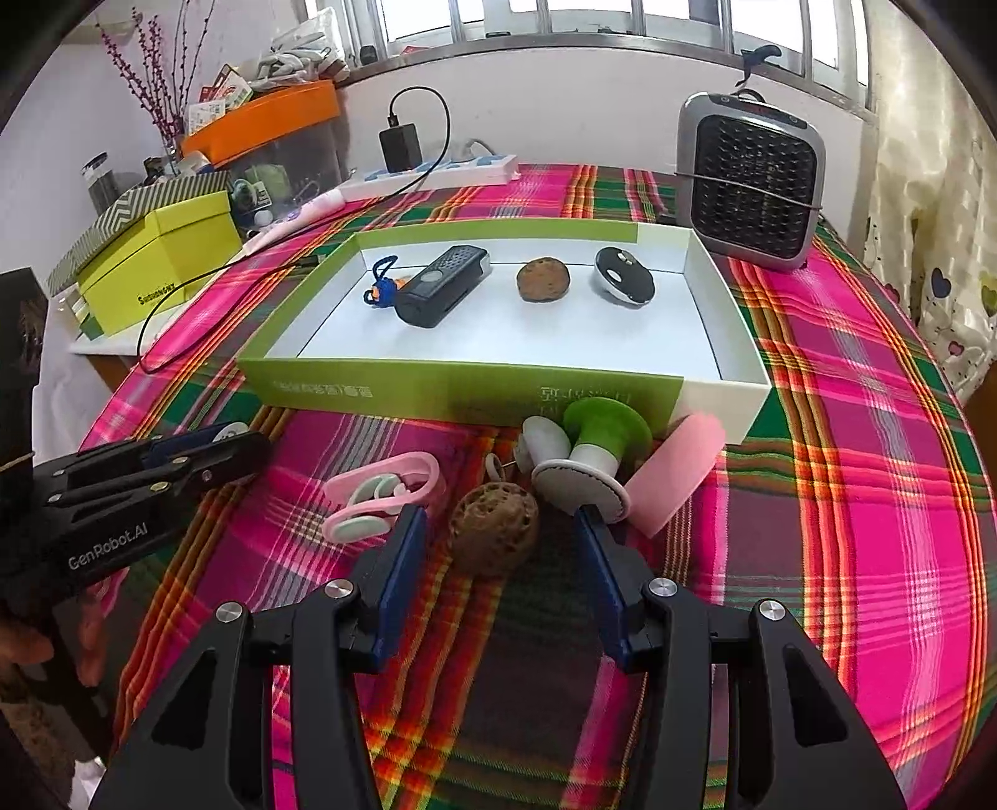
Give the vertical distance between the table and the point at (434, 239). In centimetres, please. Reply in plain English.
It's 2.4 cm up.

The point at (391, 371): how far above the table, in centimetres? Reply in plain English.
Its height is 3.1 cm.

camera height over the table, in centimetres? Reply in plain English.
It's 12.6 cm up.

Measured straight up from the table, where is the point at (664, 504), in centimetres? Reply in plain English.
It's 2.2 cm up.

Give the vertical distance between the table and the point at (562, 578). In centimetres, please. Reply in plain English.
Its height is 0.0 cm.

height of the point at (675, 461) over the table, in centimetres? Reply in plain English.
It's 2.3 cm up.

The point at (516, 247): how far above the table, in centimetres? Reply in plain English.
Its height is 1.6 cm.

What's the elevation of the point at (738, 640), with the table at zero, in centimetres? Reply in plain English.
Its height is 4.4 cm.

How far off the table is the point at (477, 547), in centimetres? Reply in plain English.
Its height is 2.1 cm.

